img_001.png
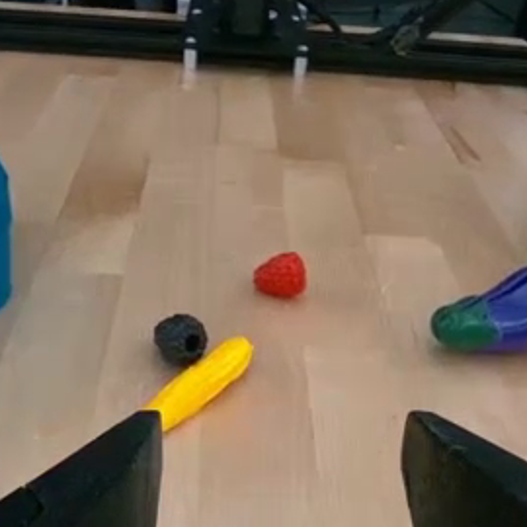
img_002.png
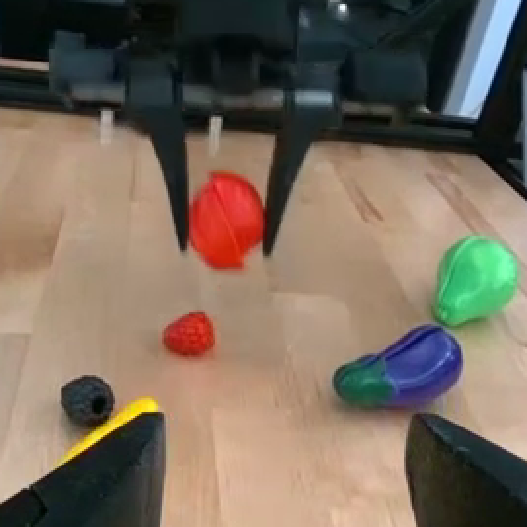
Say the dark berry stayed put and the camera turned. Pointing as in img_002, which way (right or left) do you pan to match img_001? Left.
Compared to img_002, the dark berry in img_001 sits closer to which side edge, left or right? Right.
